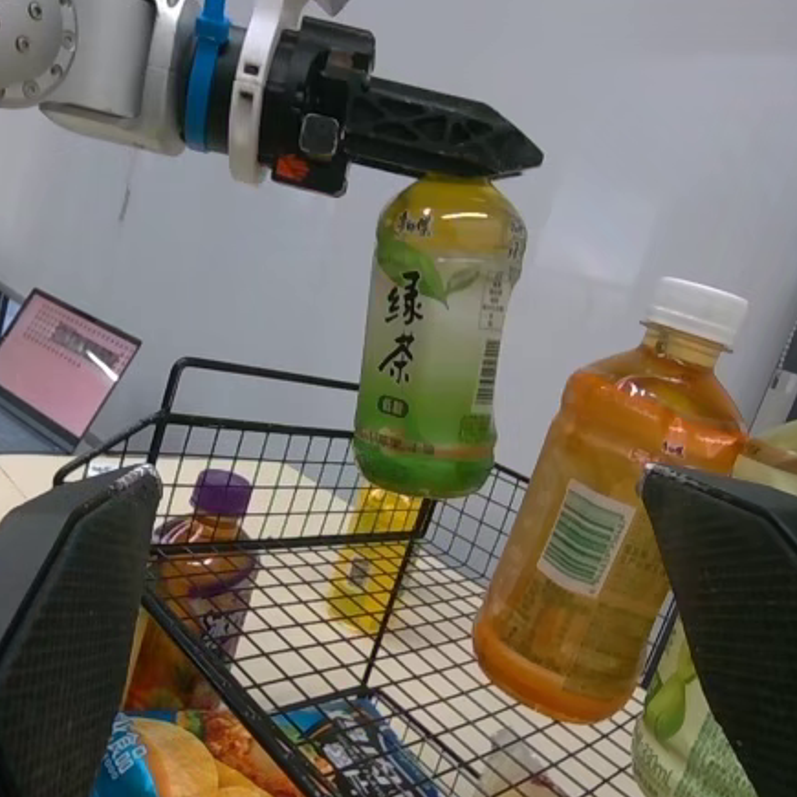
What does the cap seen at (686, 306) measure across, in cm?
1.5 cm
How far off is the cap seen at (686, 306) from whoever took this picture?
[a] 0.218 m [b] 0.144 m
[a] 0.218 m
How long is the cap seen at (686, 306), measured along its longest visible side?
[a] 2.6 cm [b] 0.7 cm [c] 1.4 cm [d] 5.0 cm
[a] 2.6 cm
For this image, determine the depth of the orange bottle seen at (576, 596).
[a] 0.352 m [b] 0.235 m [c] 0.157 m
[b] 0.235 m
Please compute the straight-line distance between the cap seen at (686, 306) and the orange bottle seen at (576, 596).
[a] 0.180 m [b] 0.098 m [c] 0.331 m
[b] 0.098 m
